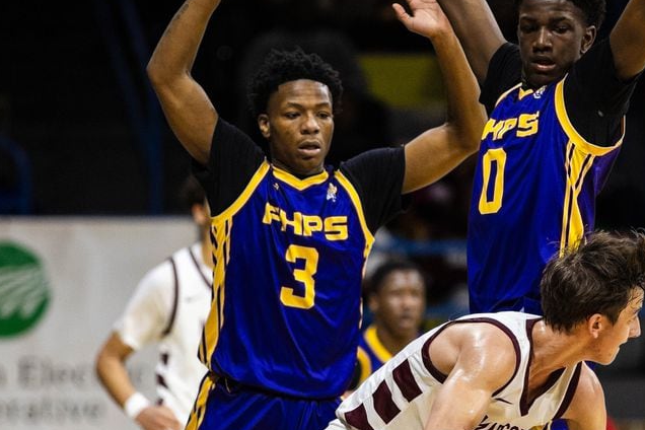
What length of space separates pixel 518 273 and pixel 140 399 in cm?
493

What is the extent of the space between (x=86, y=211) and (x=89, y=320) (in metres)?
4.84

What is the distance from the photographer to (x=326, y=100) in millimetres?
12395

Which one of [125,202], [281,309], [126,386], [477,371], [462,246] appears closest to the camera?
[477,371]

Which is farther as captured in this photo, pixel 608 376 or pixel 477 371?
pixel 608 376

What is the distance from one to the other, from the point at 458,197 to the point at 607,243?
1116 centimetres

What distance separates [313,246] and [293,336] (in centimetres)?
30

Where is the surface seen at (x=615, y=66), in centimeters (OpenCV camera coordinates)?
(87, -44, 1117)

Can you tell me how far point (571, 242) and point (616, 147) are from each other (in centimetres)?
39

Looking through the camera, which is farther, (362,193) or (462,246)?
(462,246)

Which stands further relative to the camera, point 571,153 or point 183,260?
point 183,260

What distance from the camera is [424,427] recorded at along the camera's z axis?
1057cm

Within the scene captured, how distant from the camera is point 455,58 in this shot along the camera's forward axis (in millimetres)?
12207

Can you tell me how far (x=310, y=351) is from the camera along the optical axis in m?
12.2

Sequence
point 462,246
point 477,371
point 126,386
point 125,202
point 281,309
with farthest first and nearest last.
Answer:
point 125,202 → point 462,246 → point 126,386 → point 281,309 → point 477,371

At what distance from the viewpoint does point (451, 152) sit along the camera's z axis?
41.4ft

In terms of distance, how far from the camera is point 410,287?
637 inches

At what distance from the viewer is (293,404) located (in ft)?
39.8

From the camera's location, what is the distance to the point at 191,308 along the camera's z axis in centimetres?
1628

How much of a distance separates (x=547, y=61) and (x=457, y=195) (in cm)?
993

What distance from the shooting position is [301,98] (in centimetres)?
1233

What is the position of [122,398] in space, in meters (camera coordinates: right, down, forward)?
(-0.85, 0.78, 16.14)

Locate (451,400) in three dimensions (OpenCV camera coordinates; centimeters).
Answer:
(35, 49, 1010)
